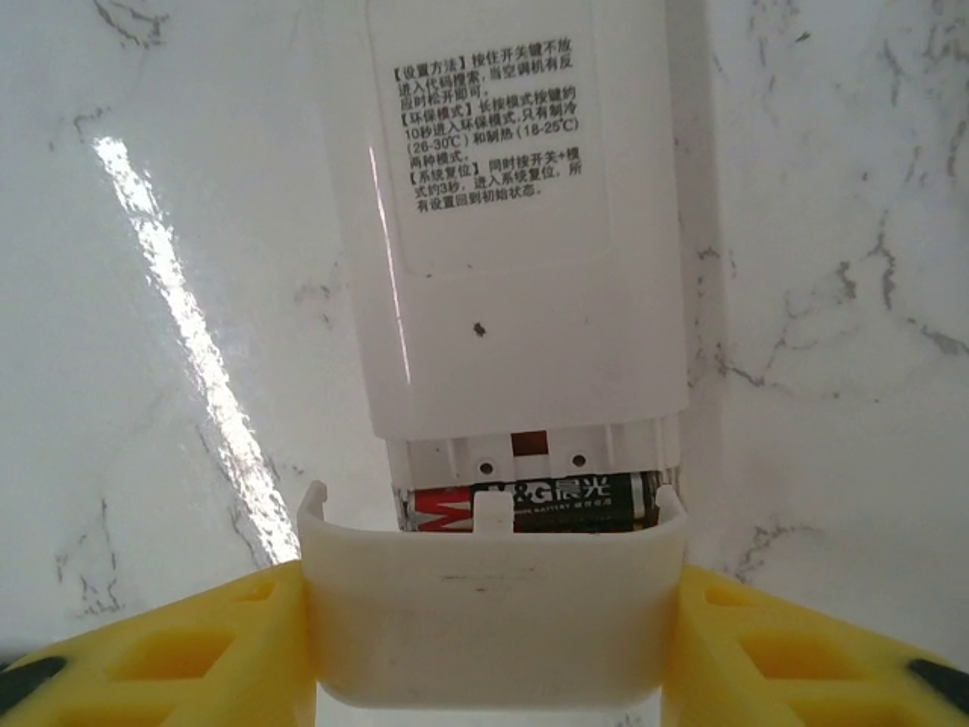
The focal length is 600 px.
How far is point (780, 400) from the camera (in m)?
0.11
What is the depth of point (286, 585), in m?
0.08
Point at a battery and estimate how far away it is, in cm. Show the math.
Location: (591, 503)
Opposite edges: (400, 515), (654, 500)
Size in pixels = √((654 - 400)² + (515 - 500)²) = 254 px
Actual size ≈ 4.5 cm
Depth = focal length · actual size / size in pixels = 600 · 4.5 / 254 = 10.6 cm
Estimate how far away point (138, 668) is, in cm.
6.5
